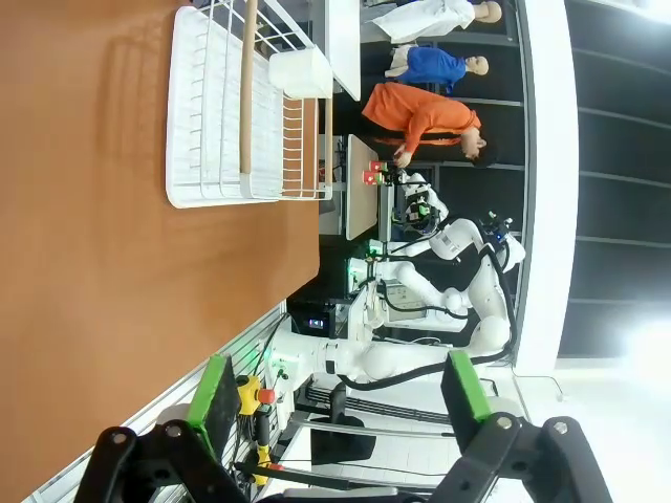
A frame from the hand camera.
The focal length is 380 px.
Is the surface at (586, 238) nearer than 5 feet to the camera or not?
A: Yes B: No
B
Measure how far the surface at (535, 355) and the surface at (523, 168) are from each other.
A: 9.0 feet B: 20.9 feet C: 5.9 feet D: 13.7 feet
C
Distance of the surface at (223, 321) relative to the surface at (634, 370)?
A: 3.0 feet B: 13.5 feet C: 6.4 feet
B
